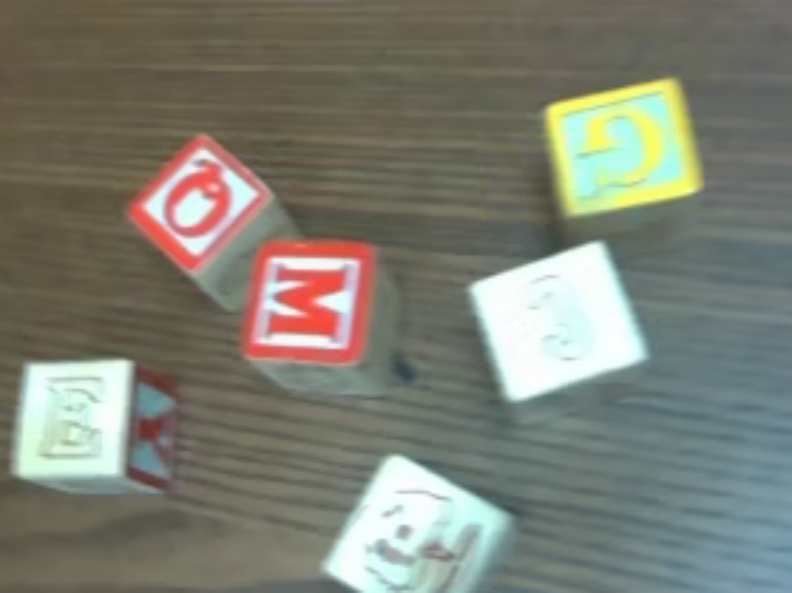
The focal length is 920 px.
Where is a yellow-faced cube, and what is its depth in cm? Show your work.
Pixel: (620, 131)
Opposite edges: (555, 175), (693, 145)
Span in pixels = √((693 - 555)² + (175 - 145)²) = 141 px
Physical span ≈ 3.0 cm
Distance = focal length × physical span / span in pixels = 920 × 3.0 / 141 = 19.6 cm
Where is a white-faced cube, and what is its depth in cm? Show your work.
Pixel: (424, 540)
Opposite edges: (352, 511), (484, 583)
Span in pixels = √((484 - 352)² + (583 - 511)²) = 150 px
Physical span ≈ 3.1 cm
Distance = focal length × physical span / span in pixels = 920 × 3.1 / 150 = 19.0 cm
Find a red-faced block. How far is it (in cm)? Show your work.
Pixel: (325, 313)
Opposite edges: (246, 311), (399, 321)
Span in pixels = √((399 - 246)² + (321 - 311)²) = 153 px
Physical span ≈ 3.9 cm
Distance = focal length × physical span / span in pixels = 920 × 3.9 / 153 = 23.5 cm
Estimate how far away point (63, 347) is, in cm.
27.2
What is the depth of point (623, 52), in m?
0.246
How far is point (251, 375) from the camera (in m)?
0.251
